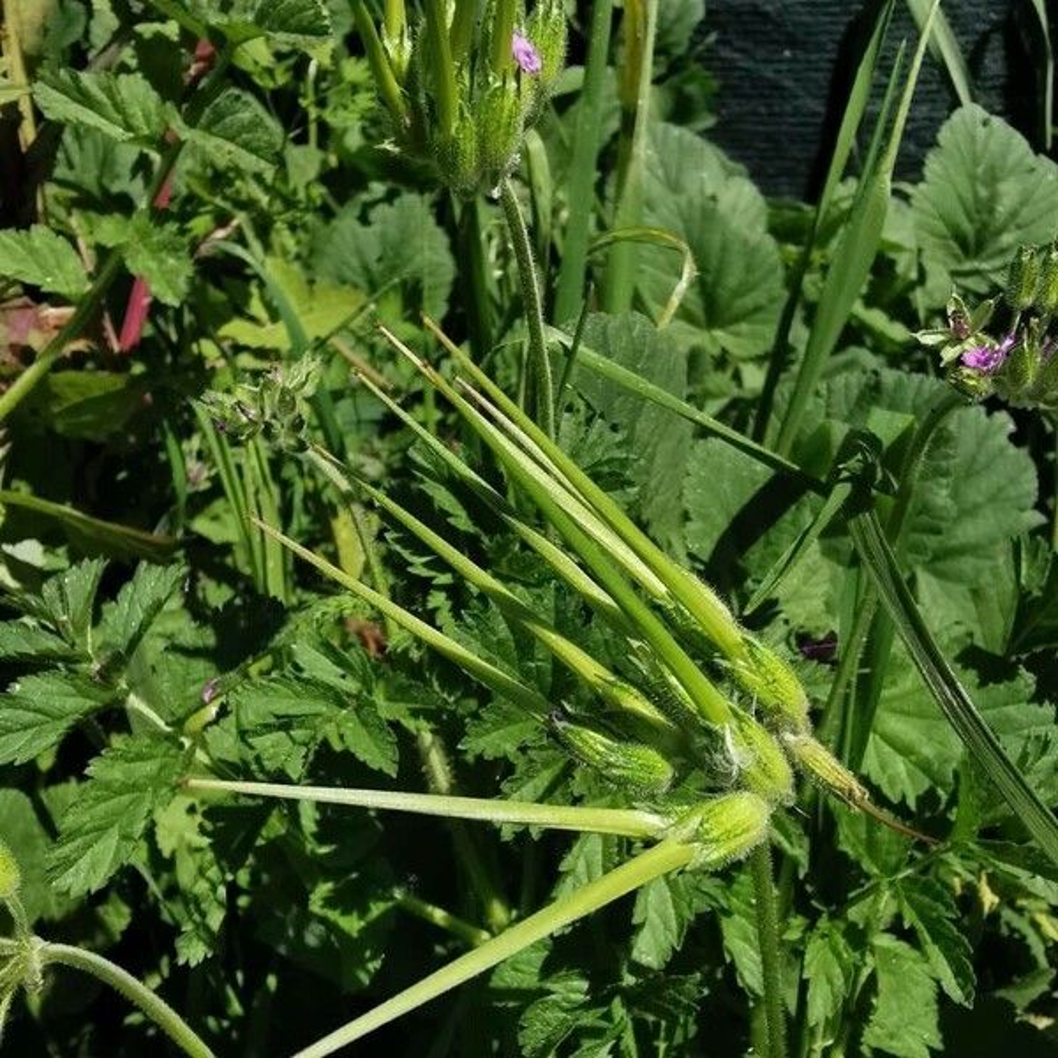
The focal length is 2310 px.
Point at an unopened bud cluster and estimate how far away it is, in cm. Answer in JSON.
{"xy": [268, 404], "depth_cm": 22.4}
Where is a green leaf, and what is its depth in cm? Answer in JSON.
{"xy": [713, 242], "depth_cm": 29.5}
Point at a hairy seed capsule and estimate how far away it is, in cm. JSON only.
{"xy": [616, 757], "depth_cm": 18.2}
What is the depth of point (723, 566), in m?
0.252
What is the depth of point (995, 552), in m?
0.271
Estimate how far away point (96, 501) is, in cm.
29.8
